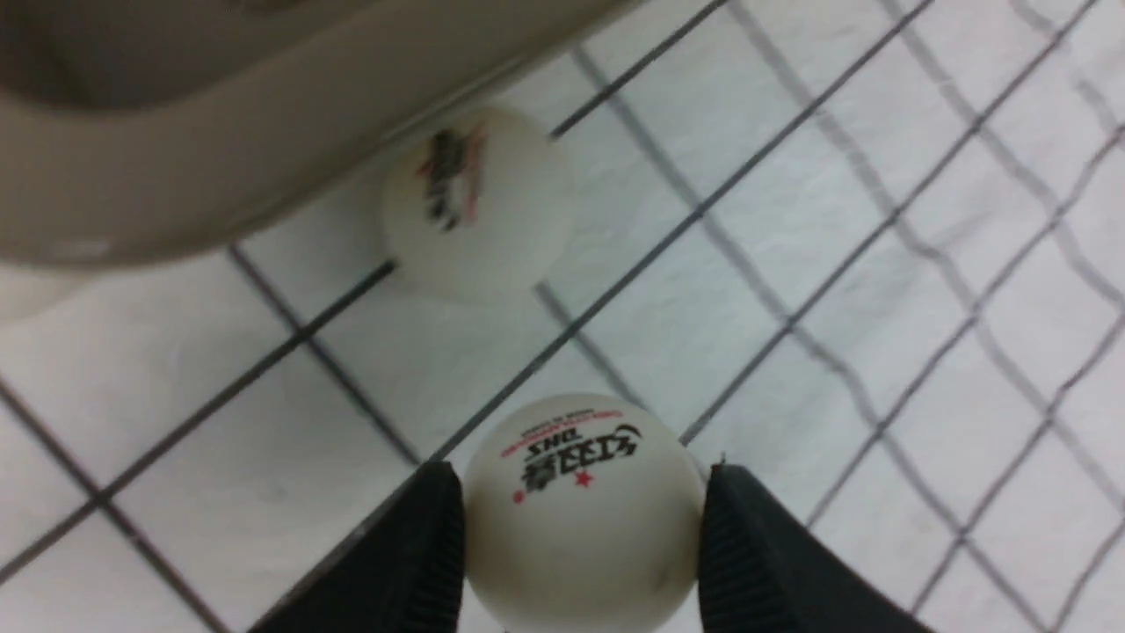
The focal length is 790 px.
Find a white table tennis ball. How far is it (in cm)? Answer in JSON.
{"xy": [478, 190], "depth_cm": 15.2}
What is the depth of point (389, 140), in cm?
9.5
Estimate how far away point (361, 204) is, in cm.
18.3
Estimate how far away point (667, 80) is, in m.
0.217
